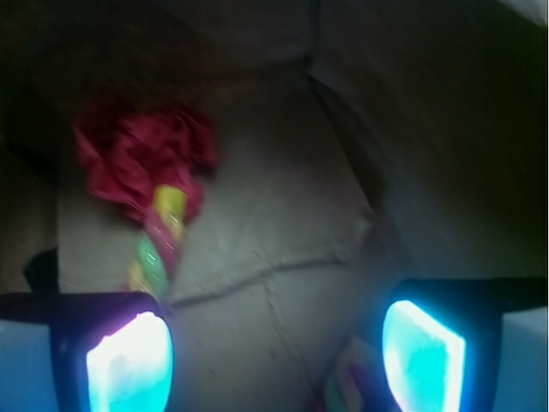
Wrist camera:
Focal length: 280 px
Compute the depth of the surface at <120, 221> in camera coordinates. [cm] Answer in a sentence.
The surface at <120, 221> sits 15 cm from the camera.
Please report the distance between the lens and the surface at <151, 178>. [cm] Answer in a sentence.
From the viewpoint of this photo, the surface at <151, 178> is 13 cm away.
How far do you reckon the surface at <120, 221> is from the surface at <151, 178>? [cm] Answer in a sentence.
The 3D distance between the surface at <120, 221> and the surface at <151, 178> comes to 3 cm.
